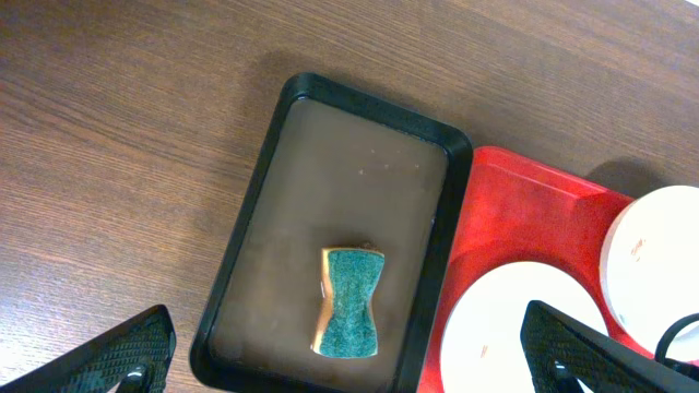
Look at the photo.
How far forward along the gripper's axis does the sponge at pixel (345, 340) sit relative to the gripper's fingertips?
I'd say 15 cm.
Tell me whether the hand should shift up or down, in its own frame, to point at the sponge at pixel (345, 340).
Shift down.
